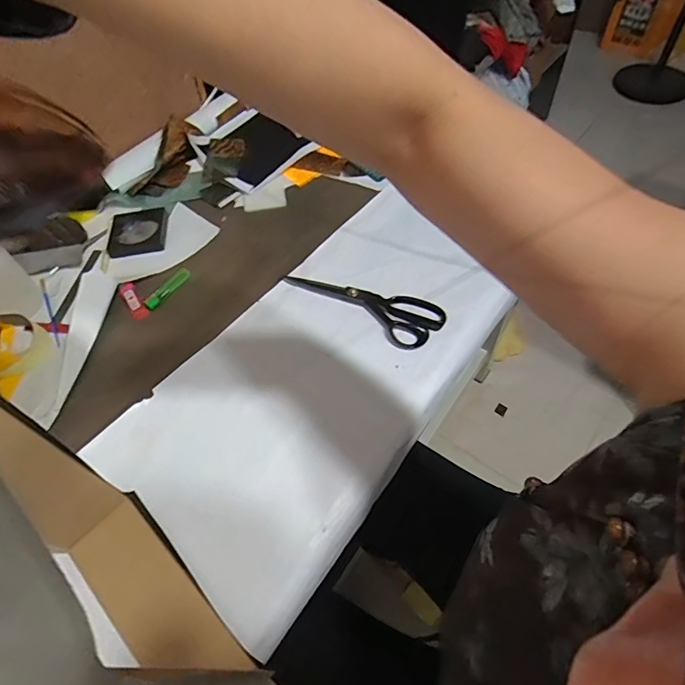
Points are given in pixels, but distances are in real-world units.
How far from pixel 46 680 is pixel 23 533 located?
0.211 ft

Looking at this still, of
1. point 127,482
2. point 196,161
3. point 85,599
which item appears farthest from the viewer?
point 196,161

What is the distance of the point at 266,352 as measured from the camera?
0.633 meters

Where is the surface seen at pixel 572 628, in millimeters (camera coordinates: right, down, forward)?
(110, 136, 219)

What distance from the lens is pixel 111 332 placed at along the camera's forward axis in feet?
2.158

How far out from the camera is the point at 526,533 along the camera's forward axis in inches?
10.30

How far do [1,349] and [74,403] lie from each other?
0.165 m

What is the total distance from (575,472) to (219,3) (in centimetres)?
29.4

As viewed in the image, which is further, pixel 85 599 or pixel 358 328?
pixel 358 328

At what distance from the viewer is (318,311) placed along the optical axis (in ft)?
2.164

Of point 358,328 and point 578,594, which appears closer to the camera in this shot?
point 578,594

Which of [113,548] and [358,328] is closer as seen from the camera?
[113,548]

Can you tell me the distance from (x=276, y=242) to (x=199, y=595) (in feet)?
1.589

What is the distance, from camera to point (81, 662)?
0.605ft

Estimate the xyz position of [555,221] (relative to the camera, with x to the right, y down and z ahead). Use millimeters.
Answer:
(108, -61, 233)

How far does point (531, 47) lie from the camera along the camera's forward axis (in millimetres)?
1420

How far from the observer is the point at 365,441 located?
0.561 metres

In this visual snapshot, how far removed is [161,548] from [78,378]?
271 mm

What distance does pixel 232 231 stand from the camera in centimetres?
76.0

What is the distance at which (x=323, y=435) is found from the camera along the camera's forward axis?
21.93 inches

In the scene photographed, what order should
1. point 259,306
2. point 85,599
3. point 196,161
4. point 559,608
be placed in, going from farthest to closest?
point 196,161
point 259,306
point 85,599
point 559,608

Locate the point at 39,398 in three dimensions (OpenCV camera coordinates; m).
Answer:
(-0.404, 0.074, 0.611)

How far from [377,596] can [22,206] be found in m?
0.974
